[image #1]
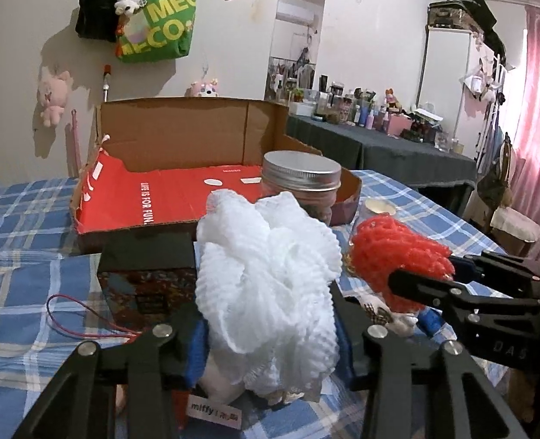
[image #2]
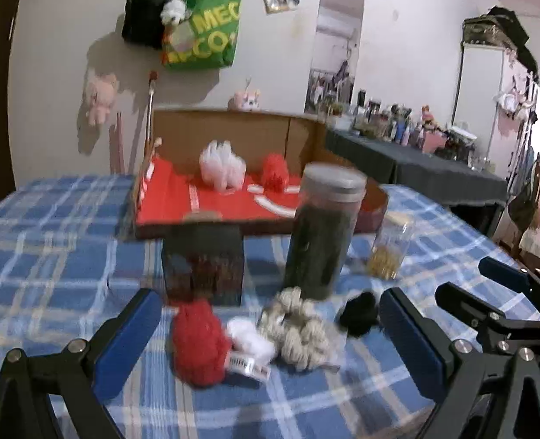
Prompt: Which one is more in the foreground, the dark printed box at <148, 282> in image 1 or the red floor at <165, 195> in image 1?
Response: the dark printed box

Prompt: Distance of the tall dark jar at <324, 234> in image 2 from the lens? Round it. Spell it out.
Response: nine inches

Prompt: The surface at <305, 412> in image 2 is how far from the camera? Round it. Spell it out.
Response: six inches

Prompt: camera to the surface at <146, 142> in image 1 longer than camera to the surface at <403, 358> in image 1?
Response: yes

